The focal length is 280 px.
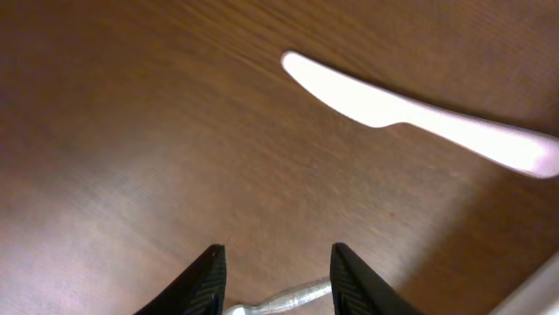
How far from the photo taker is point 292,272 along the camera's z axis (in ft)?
0.722

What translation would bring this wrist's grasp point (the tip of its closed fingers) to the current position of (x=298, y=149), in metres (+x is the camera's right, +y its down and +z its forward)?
(0.013, -0.040, 0.100)

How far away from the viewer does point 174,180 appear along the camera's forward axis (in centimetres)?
21.7

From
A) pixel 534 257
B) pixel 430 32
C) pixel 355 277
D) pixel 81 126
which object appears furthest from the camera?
pixel 81 126

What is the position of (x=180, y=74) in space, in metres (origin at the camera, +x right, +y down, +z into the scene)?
(-0.070, -0.058, 0.197)

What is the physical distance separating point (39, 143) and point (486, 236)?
344mm

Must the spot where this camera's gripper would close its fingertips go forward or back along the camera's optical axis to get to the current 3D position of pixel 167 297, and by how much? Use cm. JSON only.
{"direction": "back", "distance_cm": 3.4}

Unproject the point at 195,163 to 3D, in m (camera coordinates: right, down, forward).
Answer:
(-0.064, 0.004, 0.210)

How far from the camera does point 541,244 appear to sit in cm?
18.4

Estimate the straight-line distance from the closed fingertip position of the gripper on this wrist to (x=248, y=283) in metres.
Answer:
0.152

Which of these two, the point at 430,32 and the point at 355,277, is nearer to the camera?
the point at 355,277

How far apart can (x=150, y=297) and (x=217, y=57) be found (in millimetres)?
213

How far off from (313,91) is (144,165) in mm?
140

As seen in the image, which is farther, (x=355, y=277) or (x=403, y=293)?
(x=403, y=293)

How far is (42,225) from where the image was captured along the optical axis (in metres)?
0.250

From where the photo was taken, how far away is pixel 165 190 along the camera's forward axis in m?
0.220

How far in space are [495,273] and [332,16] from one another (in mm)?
205

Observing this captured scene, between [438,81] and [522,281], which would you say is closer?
[438,81]

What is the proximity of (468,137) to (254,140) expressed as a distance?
0.138 metres

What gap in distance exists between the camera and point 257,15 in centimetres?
18.0

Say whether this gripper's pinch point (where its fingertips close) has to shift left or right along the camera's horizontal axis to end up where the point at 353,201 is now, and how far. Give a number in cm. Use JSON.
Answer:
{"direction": "right", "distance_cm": 5.1}

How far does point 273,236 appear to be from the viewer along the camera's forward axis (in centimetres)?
21.5

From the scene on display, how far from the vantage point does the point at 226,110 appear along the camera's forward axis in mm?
197

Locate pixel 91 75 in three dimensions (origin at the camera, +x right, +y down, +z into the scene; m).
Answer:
(-0.141, -0.061, 0.208)

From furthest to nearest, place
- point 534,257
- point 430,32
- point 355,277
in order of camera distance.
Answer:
point 534,257
point 430,32
point 355,277

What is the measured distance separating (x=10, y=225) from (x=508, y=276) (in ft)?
1.340

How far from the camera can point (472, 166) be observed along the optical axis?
18.0cm
